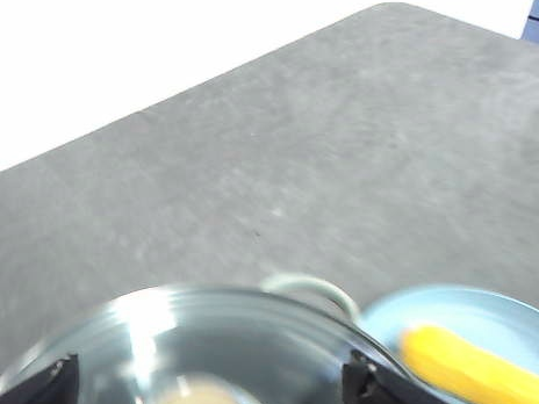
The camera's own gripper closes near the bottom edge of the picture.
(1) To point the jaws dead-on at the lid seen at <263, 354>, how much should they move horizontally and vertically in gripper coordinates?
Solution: Right by 1.1in, down by 3.5in.
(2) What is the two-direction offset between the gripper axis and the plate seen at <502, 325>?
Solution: Right by 9.6in, down by 5.3in.
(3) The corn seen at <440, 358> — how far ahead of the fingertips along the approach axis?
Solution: 9.5in.
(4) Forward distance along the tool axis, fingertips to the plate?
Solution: 11.6in.
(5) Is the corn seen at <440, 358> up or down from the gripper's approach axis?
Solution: Down.
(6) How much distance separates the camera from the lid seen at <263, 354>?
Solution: 12.3in.
